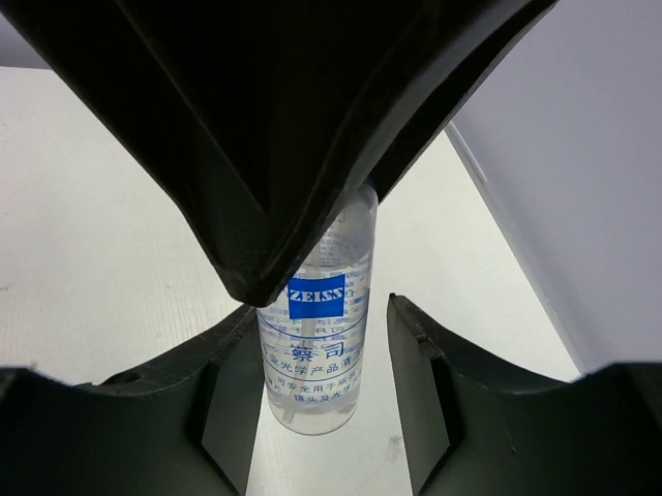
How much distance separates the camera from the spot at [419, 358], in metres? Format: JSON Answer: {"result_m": 0.093}
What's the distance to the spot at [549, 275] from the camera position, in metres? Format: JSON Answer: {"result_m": 0.535}
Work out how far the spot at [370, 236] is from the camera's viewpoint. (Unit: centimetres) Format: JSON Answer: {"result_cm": 10.3}
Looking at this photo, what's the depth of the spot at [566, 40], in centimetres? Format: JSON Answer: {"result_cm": 47.8}
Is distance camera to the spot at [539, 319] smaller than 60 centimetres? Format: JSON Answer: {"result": true}
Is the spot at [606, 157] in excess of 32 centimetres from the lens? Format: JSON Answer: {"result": true}
